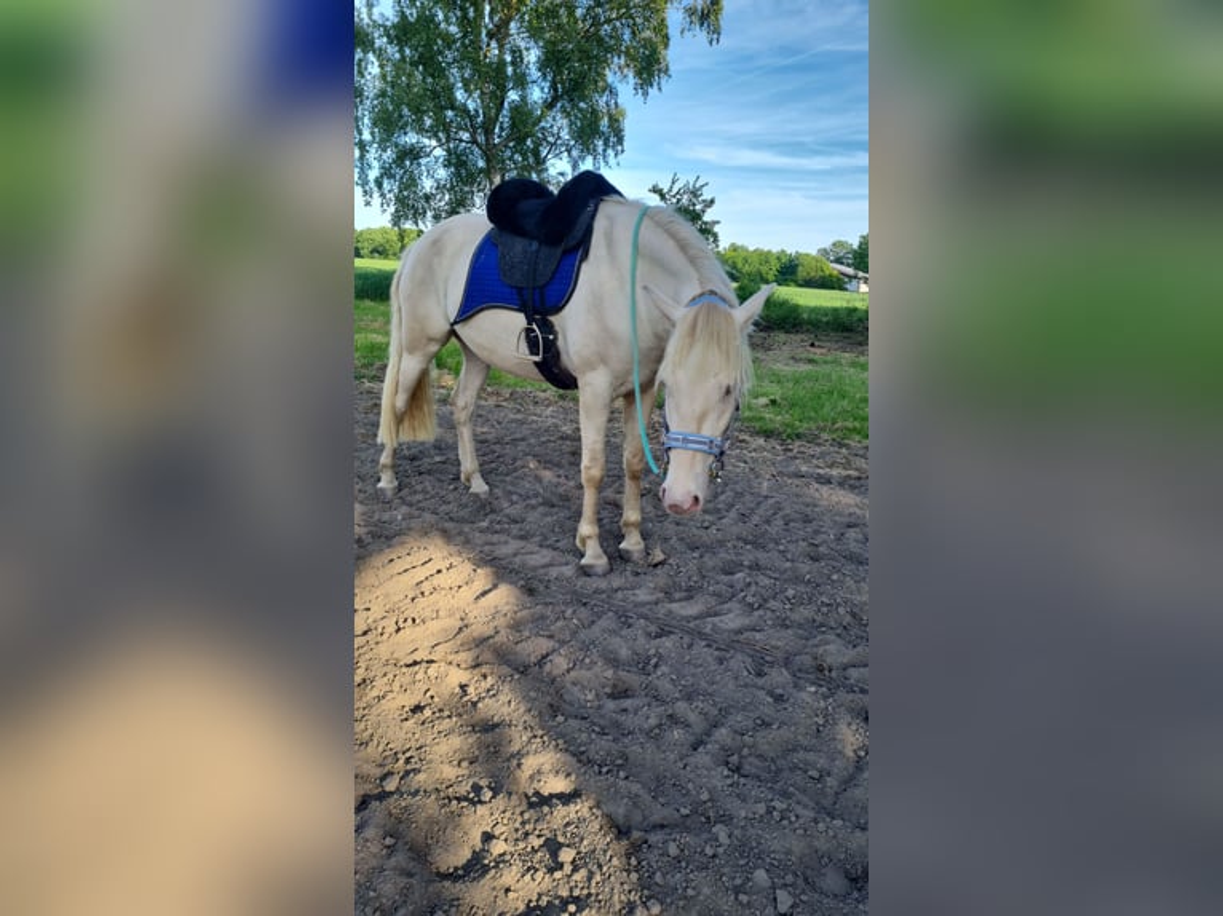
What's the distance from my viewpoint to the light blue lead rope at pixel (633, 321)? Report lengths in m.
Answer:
Approximately 3.01 meters.
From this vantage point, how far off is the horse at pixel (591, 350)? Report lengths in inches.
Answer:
Its depth is about 130 inches.
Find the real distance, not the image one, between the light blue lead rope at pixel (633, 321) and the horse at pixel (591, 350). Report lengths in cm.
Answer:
Looks like 34 centimeters.
